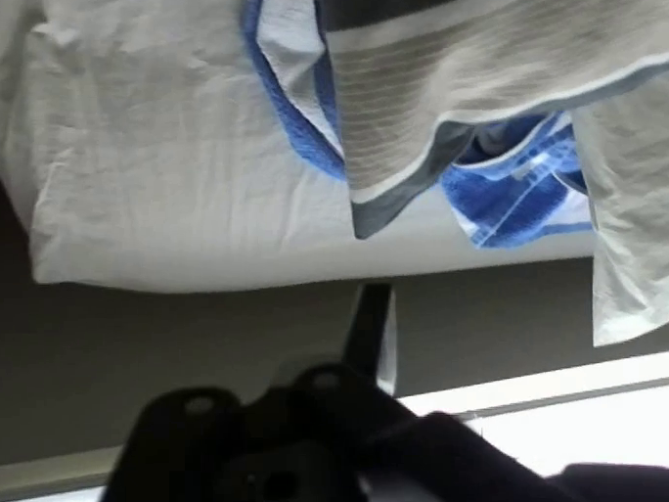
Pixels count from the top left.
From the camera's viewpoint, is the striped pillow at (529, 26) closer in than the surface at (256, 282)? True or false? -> True
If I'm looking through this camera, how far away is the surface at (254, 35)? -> 63.5 centimeters
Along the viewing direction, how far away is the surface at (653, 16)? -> 30.0 centimeters
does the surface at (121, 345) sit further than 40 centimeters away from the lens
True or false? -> True
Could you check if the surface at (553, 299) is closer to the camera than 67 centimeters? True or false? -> False
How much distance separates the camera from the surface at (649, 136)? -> 55.1 centimeters
